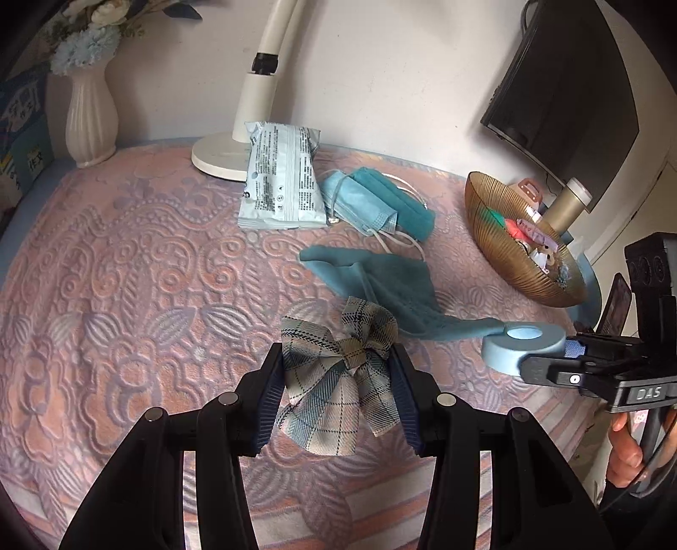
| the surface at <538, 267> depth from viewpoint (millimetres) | 216 |
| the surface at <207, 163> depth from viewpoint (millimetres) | 238 |
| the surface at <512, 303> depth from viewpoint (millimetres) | 280 |
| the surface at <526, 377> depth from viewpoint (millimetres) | 123 |
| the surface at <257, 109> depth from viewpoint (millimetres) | 271 |
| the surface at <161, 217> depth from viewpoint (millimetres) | 198 |
